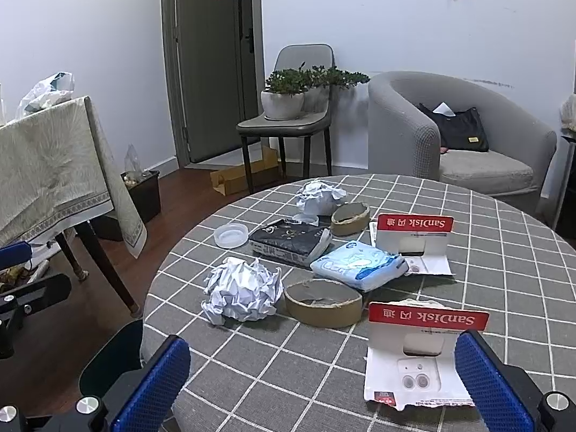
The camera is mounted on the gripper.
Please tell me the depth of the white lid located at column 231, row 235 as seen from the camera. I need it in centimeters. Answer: From the viewpoint of this photo, the white lid located at column 231, row 235 is 38.1 cm away.
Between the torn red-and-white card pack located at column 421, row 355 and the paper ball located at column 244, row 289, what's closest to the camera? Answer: From the camera's viewpoint, the closer of the torn red-and-white card pack located at column 421, row 355 and the paper ball located at column 244, row 289 is the torn red-and-white card pack.
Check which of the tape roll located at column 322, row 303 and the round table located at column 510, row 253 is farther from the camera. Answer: For the tape roll located at column 322, row 303 versus the round table located at column 510, row 253, the deeper object is the round table.
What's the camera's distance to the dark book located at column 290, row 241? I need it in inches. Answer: The range from the camera to the dark book located at column 290, row 241 is 12.9 in.
